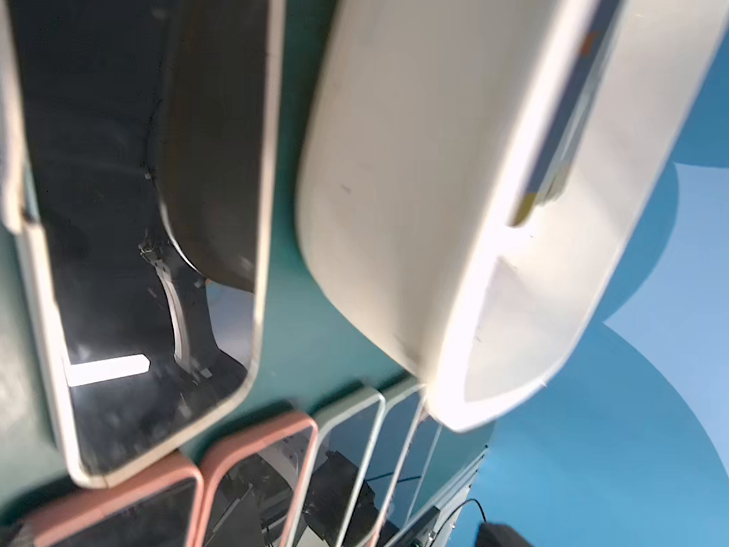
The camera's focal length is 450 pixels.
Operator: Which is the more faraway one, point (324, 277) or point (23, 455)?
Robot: Point (324, 277).
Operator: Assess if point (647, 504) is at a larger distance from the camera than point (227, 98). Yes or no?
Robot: Yes.
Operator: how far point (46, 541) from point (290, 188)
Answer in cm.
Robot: Around 13.3 cm.
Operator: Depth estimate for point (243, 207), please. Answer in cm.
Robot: Around 13.9 cm.
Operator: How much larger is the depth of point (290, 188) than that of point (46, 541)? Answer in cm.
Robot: Around 5.2 cm.
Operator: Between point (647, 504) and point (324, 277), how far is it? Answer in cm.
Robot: Around 76.5 cm.
